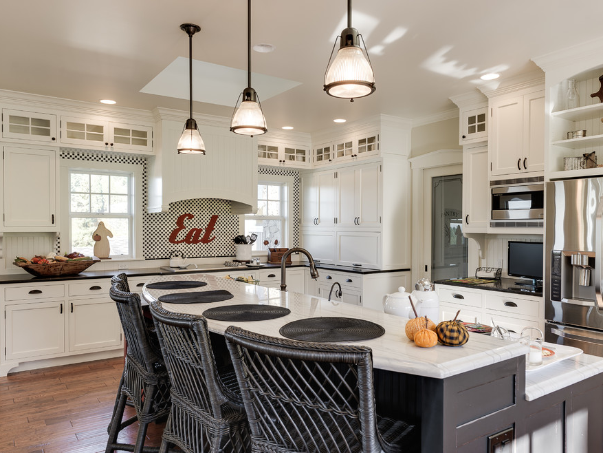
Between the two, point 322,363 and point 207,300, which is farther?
point 207,300

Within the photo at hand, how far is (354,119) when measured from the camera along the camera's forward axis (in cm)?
549

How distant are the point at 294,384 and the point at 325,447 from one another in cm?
21

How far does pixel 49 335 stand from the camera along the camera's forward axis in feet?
14.8

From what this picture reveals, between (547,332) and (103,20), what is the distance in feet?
12.4

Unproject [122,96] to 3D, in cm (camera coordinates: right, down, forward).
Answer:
(-177, -129, 463)

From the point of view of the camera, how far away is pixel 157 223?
5656 mm

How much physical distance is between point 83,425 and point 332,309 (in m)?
2.17

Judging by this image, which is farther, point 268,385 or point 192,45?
point 192,45

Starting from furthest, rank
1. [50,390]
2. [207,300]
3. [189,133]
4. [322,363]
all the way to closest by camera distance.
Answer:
[50,390]
[189,133]
[207,300]
[322,363]

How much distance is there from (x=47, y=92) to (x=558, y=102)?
15.0 feet

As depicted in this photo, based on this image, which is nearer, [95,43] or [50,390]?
[95,43]

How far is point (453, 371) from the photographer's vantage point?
1.30 metres

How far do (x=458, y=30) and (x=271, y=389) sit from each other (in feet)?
8.83

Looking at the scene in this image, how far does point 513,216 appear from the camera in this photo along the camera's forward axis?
3934 millimetres

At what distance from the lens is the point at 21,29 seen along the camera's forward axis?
309cm

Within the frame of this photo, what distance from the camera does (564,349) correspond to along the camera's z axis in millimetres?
2045

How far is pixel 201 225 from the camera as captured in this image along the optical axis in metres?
5.97

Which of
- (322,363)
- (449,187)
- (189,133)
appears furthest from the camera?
(449,187)

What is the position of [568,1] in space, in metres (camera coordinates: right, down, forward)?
(1.53, -1.29, 2.63)

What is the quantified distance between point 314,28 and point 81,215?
11.8 feet

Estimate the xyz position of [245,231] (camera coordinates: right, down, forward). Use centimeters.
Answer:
(-78, 7, 644)

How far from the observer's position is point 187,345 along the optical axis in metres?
1.69
